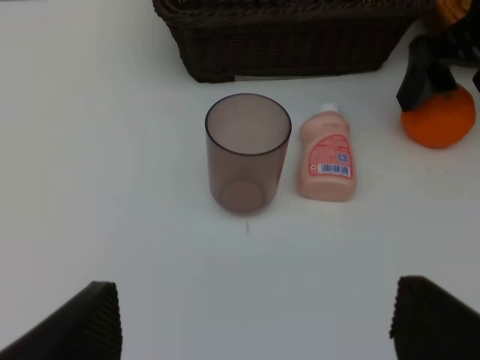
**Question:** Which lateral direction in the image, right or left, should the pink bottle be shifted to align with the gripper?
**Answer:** left

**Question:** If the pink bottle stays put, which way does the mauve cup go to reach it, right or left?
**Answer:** right

